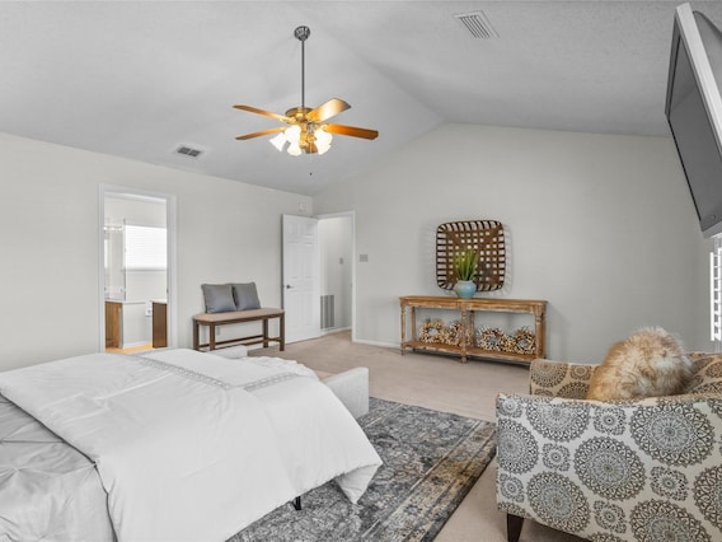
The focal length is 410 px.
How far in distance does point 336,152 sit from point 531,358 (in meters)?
3.51

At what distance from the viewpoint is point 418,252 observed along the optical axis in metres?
5.79

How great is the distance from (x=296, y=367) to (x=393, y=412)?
103 cm

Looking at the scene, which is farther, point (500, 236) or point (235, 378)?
point (500, 236)

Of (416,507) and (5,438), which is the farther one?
(416,507)

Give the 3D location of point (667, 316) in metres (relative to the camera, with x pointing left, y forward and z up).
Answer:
(-3.11, 4.26, -0.46)

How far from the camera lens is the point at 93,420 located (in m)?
1.50

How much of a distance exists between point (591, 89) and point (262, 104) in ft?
9.37

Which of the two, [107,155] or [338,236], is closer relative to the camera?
[107,155]

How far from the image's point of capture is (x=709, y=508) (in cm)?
134

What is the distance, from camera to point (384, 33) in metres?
3.14

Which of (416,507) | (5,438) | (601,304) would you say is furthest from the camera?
(601,304)

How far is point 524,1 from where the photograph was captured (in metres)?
2.26

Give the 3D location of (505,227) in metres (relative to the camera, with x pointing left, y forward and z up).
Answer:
(-1.78, 5.13, 0.54)

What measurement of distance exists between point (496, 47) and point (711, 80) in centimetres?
184

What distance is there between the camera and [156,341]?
5516 millimetres

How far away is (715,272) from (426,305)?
9.21ft

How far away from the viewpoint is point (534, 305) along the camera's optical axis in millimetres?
4641

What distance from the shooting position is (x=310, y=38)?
3344 millimetres

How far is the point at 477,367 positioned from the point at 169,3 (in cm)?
452

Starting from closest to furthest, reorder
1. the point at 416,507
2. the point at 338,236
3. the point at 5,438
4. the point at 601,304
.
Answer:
the point at 5,438
the point at 416,507
the point at 601,304
the point at 338,236

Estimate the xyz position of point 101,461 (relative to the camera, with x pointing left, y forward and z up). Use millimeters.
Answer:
(822, 1273, -601)

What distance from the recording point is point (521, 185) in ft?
16.4
